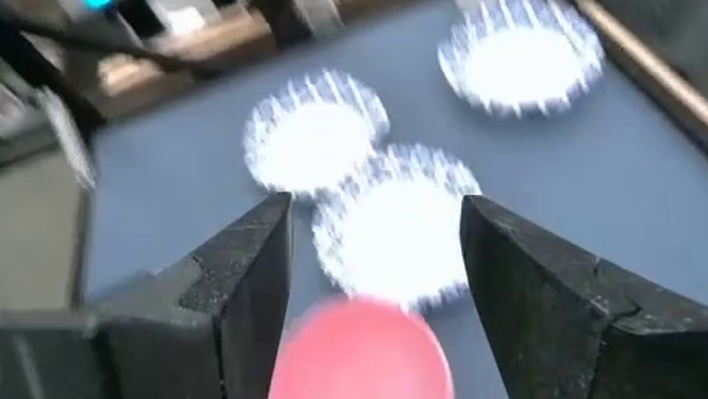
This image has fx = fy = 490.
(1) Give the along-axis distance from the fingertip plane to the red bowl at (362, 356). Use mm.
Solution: 261mm
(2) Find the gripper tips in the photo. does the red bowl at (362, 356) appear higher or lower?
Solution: lower
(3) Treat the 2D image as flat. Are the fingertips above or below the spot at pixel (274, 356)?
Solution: above
